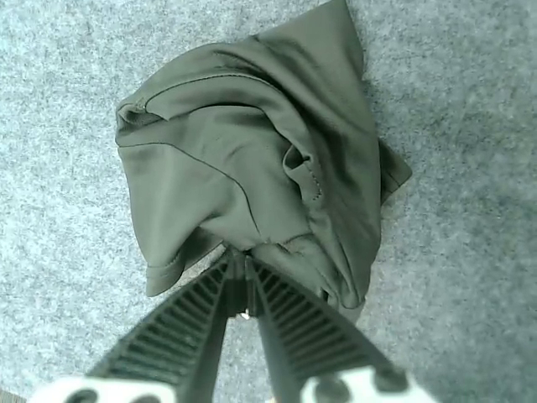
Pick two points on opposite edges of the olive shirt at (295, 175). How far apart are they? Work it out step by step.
True span ≈ 17.4 cm
Opposite edges: (135, 233), (385, 144)
Apparent span = √((385 - 135)² + (233 - 144)²) = 265 px
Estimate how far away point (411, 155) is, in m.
0.24
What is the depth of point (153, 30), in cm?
24.7
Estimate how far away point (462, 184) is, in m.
0.24
